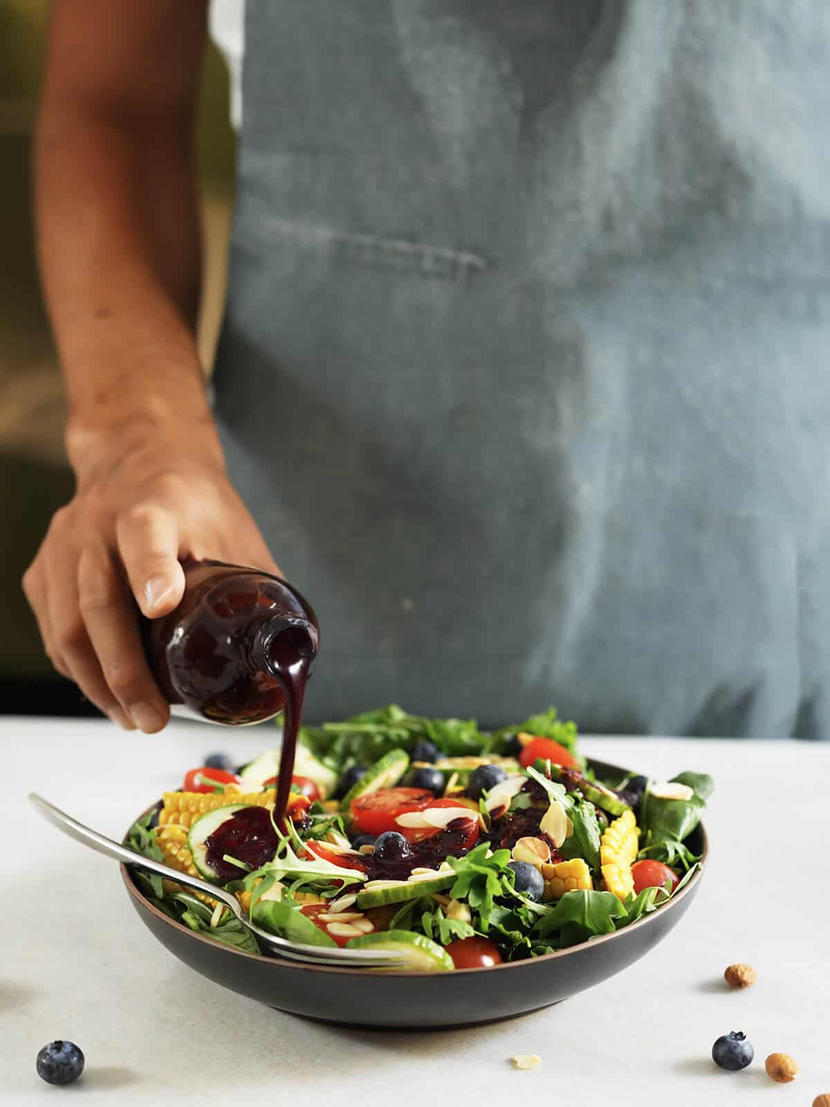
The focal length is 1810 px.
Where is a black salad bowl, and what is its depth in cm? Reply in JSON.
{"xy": [423, 986], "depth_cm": 61.2}
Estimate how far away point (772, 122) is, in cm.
98.4
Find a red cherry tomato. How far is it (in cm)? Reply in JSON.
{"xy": [387, 808], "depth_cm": 74.9}
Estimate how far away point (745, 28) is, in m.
0.973
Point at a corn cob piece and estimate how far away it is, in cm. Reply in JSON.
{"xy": [207, 802], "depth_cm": 74.4}
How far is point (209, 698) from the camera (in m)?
0.716
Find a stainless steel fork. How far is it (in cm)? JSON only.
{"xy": [221, 898], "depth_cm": 66.7}
